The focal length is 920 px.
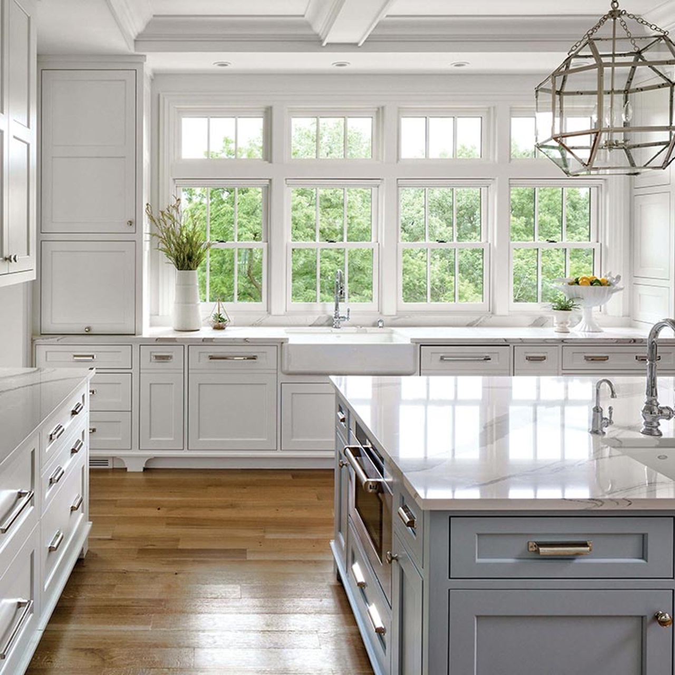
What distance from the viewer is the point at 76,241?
5.67 m

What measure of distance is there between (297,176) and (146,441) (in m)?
2.03

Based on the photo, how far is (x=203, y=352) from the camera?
5.61 meters

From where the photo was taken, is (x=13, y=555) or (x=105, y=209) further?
(x=105, y=209)

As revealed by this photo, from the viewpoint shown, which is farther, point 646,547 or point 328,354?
point 328,354

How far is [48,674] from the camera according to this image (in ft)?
9.58

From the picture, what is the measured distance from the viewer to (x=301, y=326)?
627cm

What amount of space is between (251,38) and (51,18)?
1.22 m

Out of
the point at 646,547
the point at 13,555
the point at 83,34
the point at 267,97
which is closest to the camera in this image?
the point at 646,547

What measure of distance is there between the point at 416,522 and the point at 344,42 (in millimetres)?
3961

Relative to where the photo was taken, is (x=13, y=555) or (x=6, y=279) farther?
(x=6, y=279)

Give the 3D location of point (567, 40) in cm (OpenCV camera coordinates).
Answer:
(136, -176, 544)

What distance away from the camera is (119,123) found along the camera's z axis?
18.4 feet

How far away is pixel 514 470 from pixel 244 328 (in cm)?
411

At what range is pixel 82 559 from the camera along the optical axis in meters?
4.00

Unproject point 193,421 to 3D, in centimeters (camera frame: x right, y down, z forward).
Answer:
(-89, 51, 566)

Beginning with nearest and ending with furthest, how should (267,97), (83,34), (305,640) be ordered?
(305,640), (83,34), (267,97)

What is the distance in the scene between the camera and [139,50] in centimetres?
545

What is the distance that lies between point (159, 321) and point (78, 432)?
243 cm

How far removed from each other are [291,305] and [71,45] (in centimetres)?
216

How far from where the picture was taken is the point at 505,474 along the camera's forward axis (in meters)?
2.20

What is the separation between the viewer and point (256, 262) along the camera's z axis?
6.32 metres

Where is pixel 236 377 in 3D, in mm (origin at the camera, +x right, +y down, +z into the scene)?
(-621, 245, 5652)
